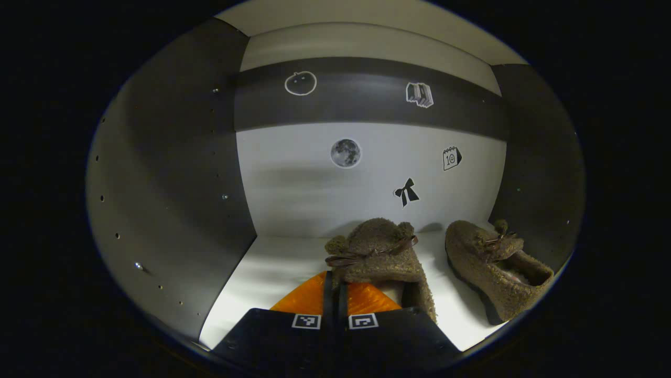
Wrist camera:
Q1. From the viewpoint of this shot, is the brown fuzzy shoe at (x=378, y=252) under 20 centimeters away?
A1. yes

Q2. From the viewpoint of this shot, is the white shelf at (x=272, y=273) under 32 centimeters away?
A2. yes

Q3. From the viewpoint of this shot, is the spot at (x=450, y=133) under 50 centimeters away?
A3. yes

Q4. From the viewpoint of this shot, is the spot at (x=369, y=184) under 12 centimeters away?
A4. no

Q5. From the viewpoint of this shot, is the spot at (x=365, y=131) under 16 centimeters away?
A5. no

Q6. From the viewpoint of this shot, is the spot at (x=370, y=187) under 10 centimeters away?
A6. no

